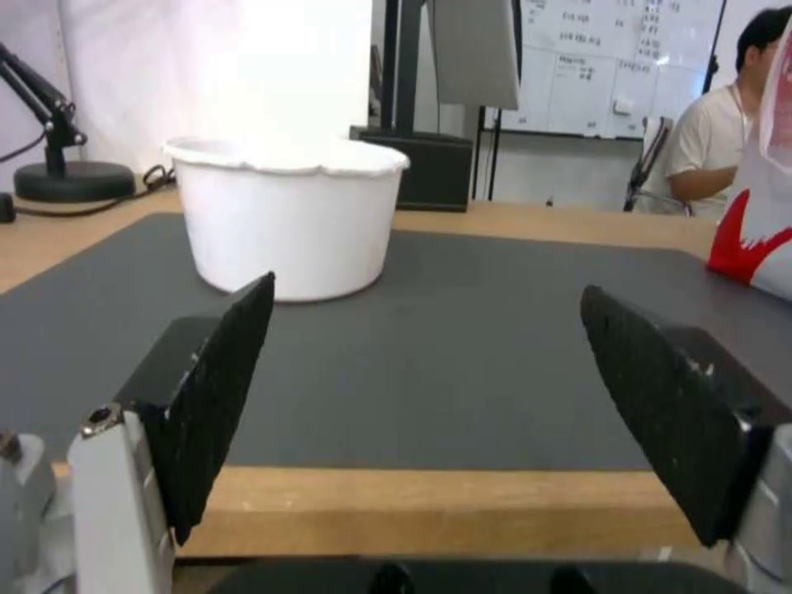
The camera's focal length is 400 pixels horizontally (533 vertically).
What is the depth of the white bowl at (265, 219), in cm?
35.9
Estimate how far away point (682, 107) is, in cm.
286.8
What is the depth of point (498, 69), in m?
1.714
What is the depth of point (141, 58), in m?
0.722
